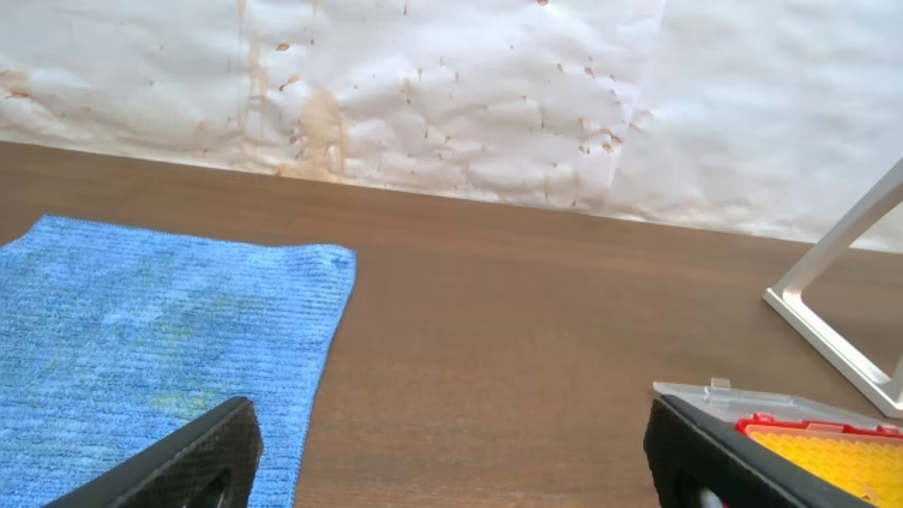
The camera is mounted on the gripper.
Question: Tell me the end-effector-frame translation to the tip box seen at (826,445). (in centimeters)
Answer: It's 20.9 cm right, 13.5 cm down and 12.4 cm forward.

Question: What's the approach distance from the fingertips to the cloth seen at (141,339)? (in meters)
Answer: Close to 0.176 m.

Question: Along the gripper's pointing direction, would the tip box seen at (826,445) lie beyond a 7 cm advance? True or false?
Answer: true

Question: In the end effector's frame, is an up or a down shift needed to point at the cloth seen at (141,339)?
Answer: For pointing at the cloth seen at (141,339), the required vertical shift in the gripper's own frame is down.

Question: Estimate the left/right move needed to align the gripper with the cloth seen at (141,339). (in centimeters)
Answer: That's 22.5 cm left.

